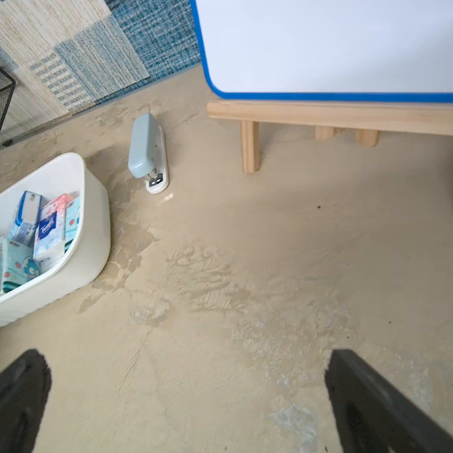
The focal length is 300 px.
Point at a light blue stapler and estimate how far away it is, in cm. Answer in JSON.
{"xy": [146, 161], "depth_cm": 33.9}
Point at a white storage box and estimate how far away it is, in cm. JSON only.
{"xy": [63, 176], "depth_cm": 41.0}
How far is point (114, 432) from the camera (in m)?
0.261
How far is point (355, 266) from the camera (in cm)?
23.6
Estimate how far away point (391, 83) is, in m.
0.190
